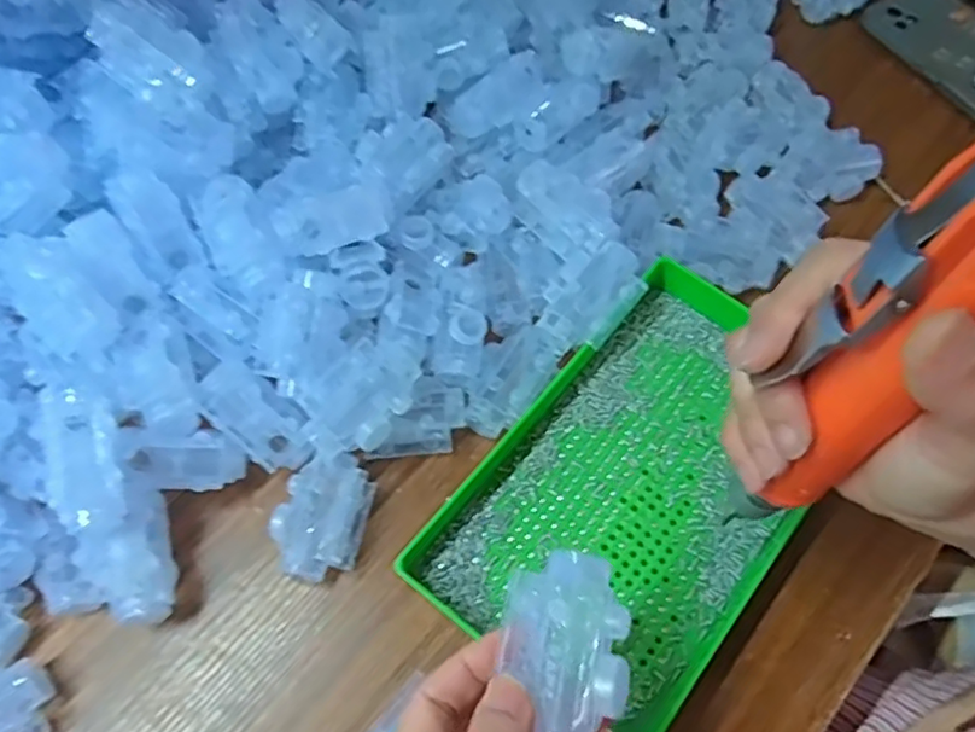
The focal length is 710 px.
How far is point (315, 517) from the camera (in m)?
0.378
